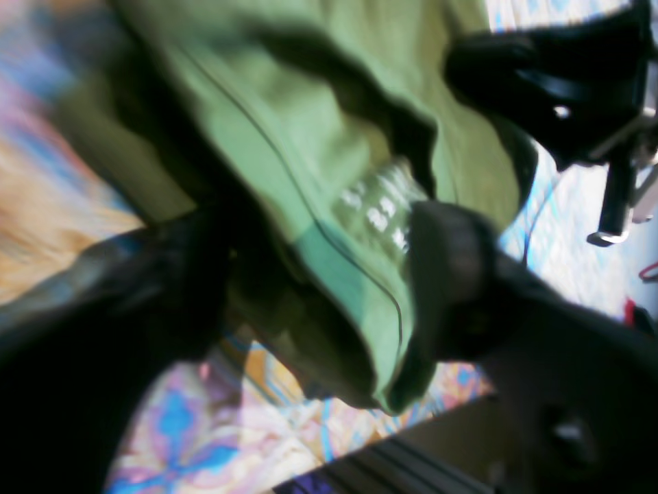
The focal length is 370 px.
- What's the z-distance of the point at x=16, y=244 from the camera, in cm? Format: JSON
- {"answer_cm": 11.6}
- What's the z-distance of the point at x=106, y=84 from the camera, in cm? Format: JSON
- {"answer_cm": 12.6}
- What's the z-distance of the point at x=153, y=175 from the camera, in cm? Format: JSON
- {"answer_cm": 12.5}
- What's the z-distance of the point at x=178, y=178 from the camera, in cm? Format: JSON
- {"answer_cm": 12.7}
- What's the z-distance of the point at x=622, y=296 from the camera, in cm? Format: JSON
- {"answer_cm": 64.0}
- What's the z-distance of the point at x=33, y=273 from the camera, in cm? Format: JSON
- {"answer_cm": 11.9}
